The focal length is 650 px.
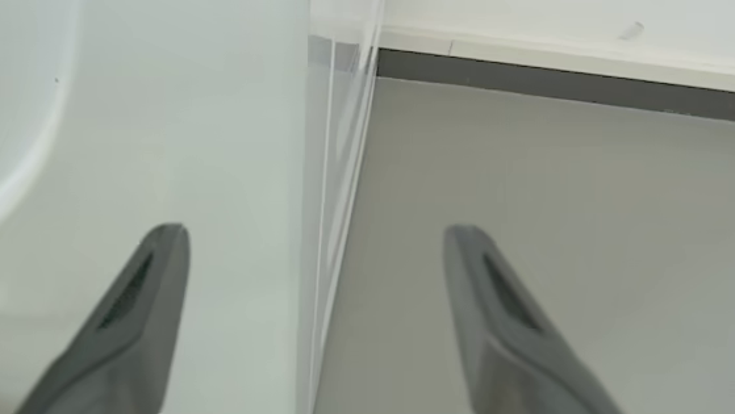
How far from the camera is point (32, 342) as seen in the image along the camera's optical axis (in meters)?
0.34

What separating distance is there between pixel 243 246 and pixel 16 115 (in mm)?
105

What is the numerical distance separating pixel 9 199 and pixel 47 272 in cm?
4.5

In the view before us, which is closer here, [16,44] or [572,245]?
[16,44]

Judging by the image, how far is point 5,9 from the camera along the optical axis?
0.21m

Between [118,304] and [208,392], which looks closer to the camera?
[118,304]

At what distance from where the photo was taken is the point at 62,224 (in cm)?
26.4

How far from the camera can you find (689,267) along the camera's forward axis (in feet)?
2.28

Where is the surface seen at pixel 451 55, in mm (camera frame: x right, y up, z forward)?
(107, 202, 872)

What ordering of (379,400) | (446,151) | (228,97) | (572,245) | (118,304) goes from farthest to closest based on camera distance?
(446,151) → (572,245) → (379,400) → (228,97) → (118,304)

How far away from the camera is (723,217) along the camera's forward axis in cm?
75.4

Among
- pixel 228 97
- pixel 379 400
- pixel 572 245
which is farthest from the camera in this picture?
pixel 572 245

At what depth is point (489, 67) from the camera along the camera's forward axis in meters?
0.88

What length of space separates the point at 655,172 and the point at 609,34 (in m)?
0.18

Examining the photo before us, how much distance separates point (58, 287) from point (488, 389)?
0.876 ft

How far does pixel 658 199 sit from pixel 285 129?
0.65m

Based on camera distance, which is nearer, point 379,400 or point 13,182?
point 13,182

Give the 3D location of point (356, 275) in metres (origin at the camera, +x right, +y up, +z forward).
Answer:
(-0.013, -0.066, 0.648)

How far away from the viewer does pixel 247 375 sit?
1.099ft

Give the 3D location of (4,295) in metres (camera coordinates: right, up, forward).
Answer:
(-0.185, -0.044, 0.312)

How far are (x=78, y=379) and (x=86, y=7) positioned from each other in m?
0.15

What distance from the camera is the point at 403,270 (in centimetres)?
66.3

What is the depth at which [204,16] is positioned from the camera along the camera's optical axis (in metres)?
0.19
